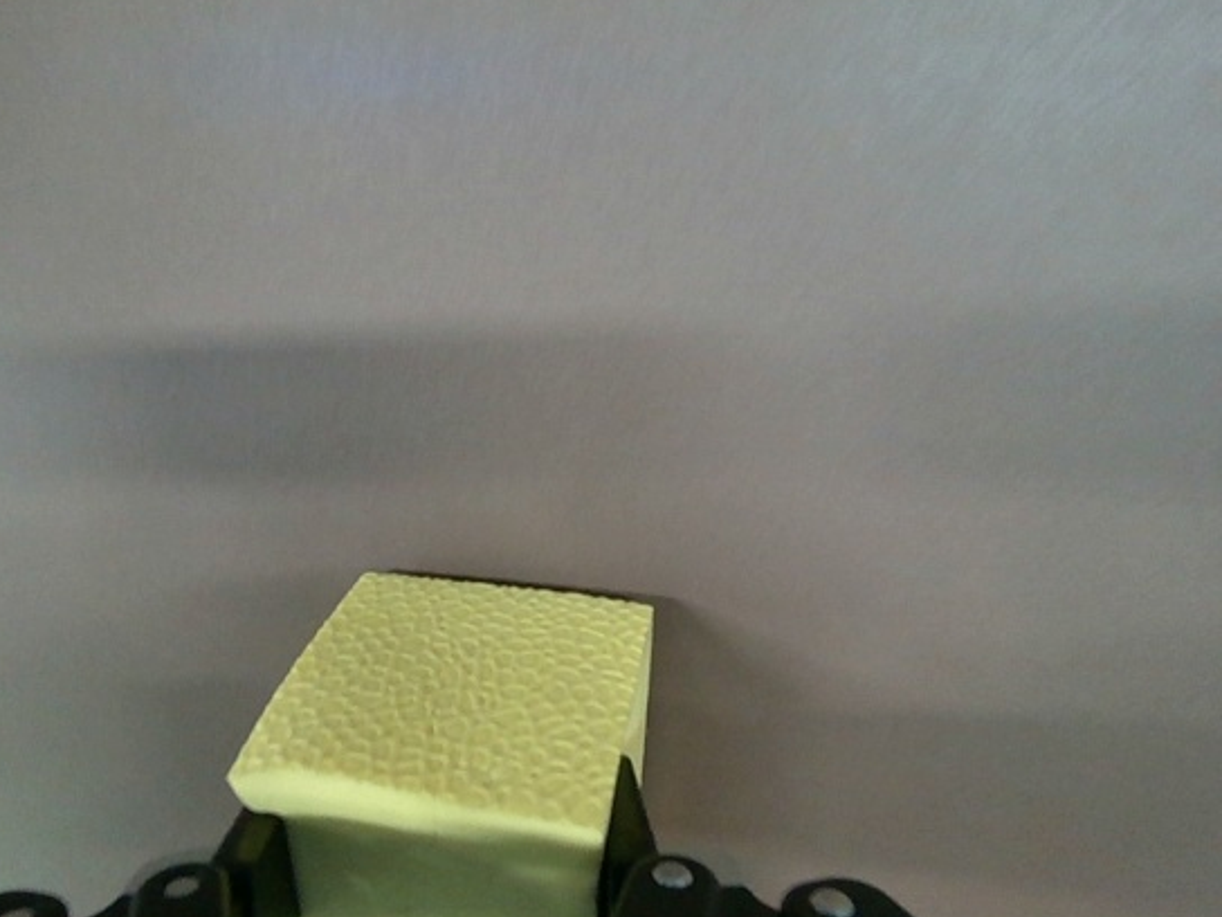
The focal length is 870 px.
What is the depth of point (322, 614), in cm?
19.8
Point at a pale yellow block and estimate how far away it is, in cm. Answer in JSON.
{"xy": [436, 749], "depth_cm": 12.9}
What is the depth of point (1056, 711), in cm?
16.5
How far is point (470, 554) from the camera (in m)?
0.184
